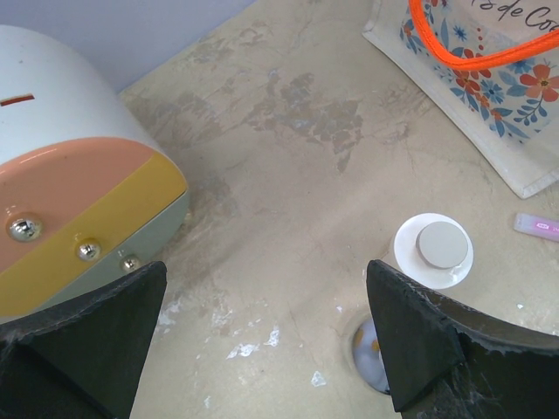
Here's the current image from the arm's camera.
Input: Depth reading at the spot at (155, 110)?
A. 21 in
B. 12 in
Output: A.
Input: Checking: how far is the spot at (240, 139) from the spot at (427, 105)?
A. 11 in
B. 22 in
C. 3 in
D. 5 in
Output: A.
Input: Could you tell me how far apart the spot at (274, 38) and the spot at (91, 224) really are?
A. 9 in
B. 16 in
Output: B.
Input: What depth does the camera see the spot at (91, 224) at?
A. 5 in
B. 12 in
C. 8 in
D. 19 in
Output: B.
